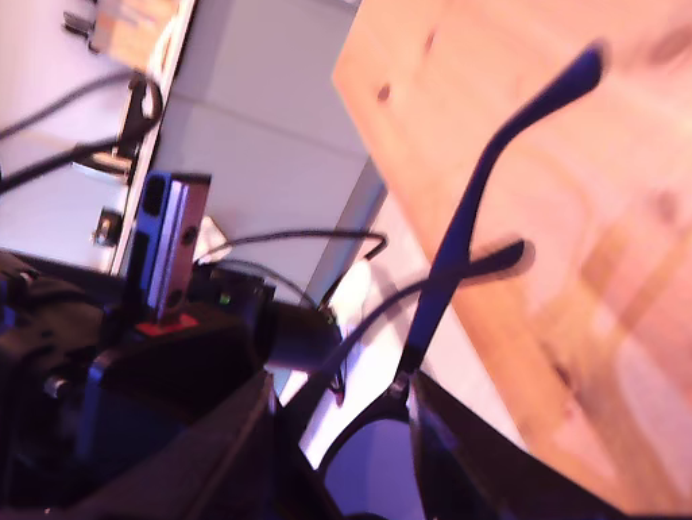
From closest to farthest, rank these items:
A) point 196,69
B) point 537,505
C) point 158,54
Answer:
point 537,505 < point 196,69 < point 158,54

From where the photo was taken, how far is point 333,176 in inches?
86.26

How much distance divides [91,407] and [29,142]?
2462mm

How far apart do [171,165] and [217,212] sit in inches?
9.27

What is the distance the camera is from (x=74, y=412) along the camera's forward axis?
174 mm

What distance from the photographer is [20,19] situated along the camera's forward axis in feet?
6.82

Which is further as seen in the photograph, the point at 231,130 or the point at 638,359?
the point at 231,130

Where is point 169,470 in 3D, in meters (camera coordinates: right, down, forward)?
(-0.026, 0.031, 0.089)

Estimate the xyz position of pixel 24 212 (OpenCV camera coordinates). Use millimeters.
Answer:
(-1255, -185, 2369)

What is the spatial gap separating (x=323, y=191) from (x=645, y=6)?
6.278 feet

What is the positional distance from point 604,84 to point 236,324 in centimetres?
25.4

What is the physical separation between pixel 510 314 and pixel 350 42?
0.53 m

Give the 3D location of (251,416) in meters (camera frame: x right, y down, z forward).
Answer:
(-0.017, 0.028, 0.107)

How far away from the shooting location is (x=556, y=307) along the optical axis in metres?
0.33

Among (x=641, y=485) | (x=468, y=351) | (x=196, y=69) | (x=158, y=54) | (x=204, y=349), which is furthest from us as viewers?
(x=158, y=54)

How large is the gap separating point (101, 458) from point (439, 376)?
285mm

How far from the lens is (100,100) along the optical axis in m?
2.25

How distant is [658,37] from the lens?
31.2cm

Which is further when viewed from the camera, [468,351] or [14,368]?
[468,351]

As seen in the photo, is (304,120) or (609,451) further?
(304,120)

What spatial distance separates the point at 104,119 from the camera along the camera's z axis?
2289 mm

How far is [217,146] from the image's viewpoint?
2.06 m

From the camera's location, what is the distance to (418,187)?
1.681 ft
